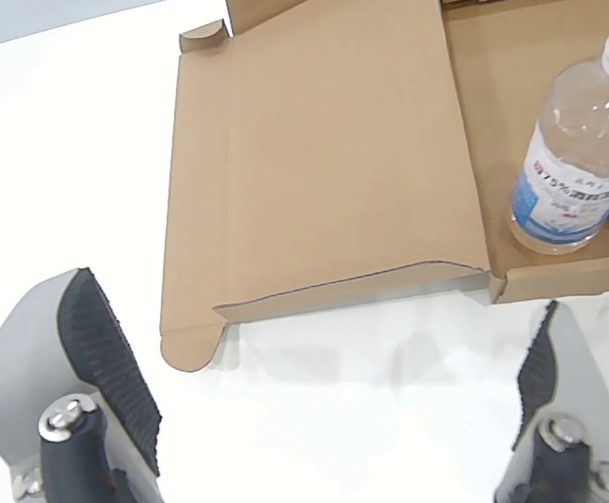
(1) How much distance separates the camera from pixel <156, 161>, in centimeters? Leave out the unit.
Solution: 46.4
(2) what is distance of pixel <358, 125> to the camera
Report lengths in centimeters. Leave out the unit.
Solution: 36.6
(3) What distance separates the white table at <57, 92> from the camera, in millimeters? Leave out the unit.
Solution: 540
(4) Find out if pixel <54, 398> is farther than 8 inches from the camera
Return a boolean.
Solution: False
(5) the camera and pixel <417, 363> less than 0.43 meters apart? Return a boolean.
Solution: True
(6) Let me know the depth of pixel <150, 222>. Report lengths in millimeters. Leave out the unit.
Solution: 440
